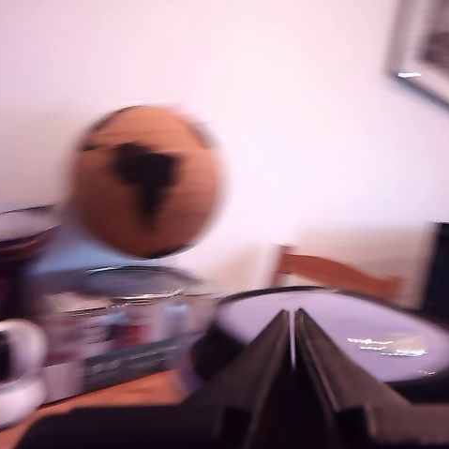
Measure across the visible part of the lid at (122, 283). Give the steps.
Real span ~ 15.0 cm
Edges: (83, 283), (188, 283)
Span in the image = 188 - 83 = 105 px
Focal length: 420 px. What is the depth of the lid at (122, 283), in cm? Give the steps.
Distance from the camera = focal length * real span / span in the image = 420 * 15.0 / 105 = 60.0 cm
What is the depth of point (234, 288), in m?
1.013
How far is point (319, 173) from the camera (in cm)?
113.9
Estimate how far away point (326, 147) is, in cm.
113.7
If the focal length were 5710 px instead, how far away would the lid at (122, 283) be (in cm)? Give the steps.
Distance from the camera = focal length * real span / span in the image = 5710 * 15.0 / 105 = 815.7 cm
